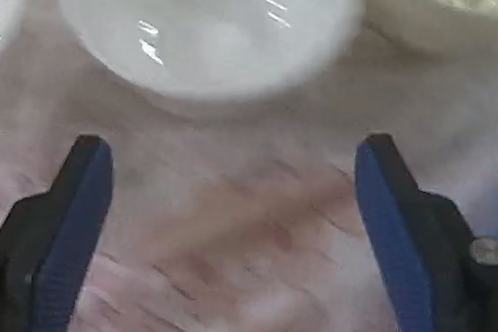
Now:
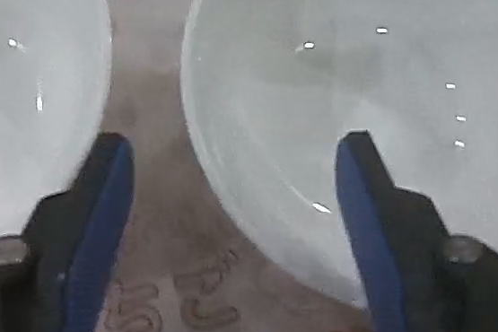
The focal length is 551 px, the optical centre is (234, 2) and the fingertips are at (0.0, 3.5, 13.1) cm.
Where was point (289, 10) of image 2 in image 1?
out of view
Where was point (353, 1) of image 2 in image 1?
out of view
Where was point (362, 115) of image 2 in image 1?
[216, 30]
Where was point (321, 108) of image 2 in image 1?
[188, 31]
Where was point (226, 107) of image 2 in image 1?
[118, 36]
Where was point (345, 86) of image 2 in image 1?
[204, 15]
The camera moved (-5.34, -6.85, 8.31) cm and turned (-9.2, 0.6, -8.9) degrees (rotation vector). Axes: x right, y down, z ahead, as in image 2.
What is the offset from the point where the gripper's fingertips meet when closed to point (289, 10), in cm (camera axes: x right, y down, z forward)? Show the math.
In image 1: out of view, so can't triangulate
Depth by eye ≈ 17.4 cm
Right of the camera = (x − centre x) × depth ÷ focal length = (289 − 234) × 17.4 ÷ 551 = 1.7 cm
Down from the camera = (y − centre y) × depth ÷ focal length = (10 − 2) × 17.4 ÷ 551 = 0.3 cm
Offset = (right, down, depth) − fingertips = (1.7, 0.3, 17.4) − (0.0, 3.5, 13.1) = (1.7, -3.2, 4.3) cm
Between the fingers? no
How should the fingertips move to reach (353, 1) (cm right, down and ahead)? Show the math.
In image 1: out of view, so can't triangulate
Depth by eye ≈ 18.0 cm
Right of the camera = (x − centre x) × depth ÷ focal length = (353 − 234) × 18.0 ÷ 551 = 3.9 cm
Down from the camera = (y − centre y) × depth ÷ focal length = (1 − 2) × 18.0 ÷ 551 = 0.0 cm
Offset = (right, down, depth) − fingertips = (3.9, 0.0, 18.0) − (0.0, 3.5, 13.1) = (3.9, -3.5, 4.9) cm
Between the fingers? no
